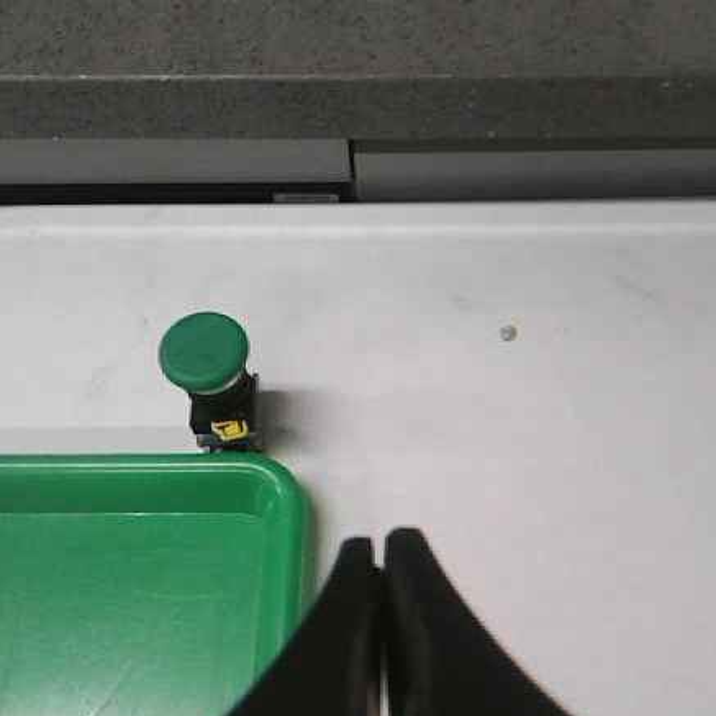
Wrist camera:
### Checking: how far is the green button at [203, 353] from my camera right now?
34.2 cm.

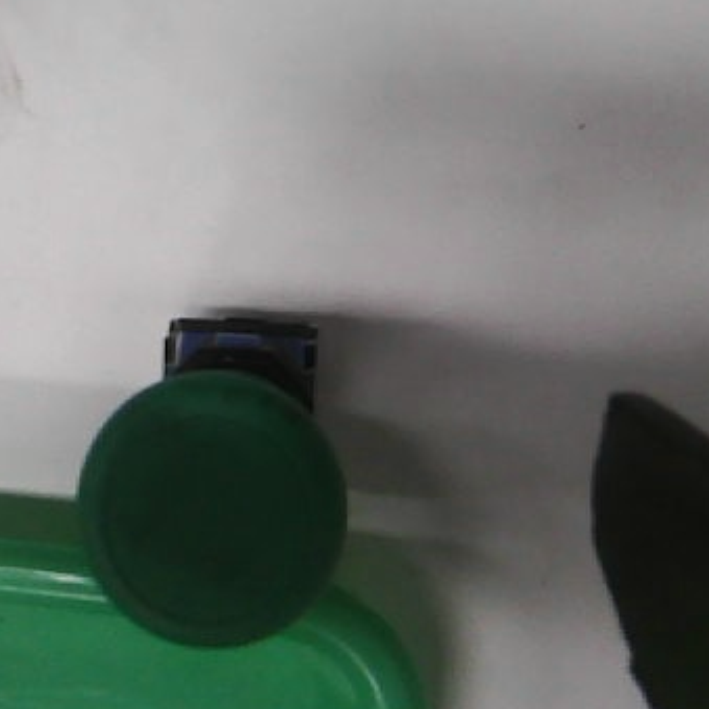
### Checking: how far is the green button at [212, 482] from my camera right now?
14.6 cm.

